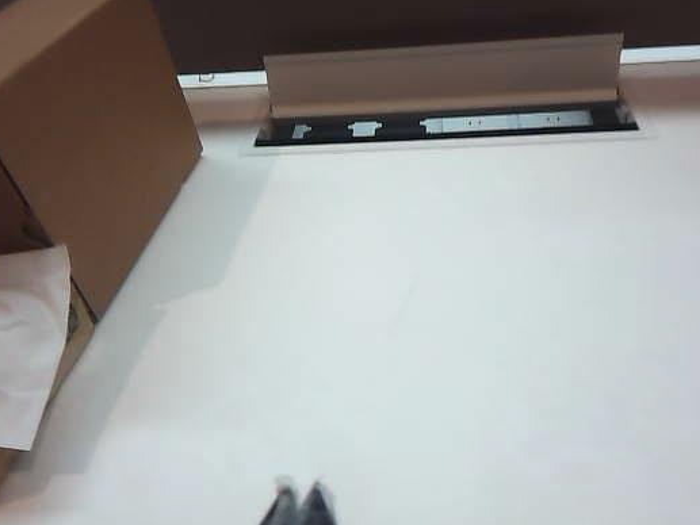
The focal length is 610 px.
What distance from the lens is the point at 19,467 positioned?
368mm

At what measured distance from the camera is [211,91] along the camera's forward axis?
740 mm

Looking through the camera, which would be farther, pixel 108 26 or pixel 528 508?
pixel 108 26

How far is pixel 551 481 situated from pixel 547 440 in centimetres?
2.5

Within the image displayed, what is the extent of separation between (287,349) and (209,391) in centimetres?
5.7

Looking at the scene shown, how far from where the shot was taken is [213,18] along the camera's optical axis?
2.205ft

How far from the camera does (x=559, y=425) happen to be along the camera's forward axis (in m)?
0.35

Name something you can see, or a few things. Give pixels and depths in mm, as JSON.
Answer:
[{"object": "cardboard box", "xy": [50, 122], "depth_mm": 402}]

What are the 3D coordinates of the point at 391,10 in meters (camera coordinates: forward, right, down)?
(0.646, 0.044, -0.266)

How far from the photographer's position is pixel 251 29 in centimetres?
67.7

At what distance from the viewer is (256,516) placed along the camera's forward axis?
12.94 inches

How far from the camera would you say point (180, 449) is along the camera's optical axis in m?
0.36

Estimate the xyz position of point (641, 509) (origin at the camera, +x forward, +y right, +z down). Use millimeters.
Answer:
(309, 146, 124)

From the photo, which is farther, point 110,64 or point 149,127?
point 149,127

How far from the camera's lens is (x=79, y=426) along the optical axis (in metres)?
0.39

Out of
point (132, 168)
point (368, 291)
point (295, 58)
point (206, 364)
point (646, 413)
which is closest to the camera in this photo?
point (646, 413)

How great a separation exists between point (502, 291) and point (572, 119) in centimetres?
26.3

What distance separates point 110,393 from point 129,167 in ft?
0.59
